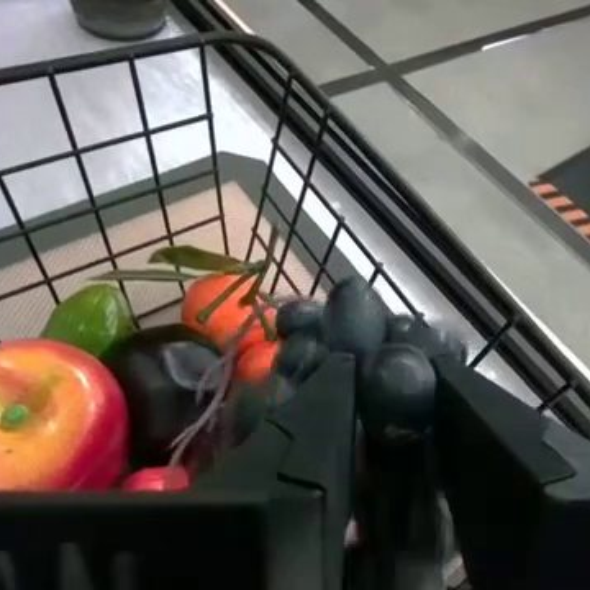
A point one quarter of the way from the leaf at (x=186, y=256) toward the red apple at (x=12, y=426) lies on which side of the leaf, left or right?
Left.
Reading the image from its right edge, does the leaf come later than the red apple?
No.
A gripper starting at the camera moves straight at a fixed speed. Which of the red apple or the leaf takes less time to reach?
The red apple.
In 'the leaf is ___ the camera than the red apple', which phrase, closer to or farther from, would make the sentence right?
Farther from.
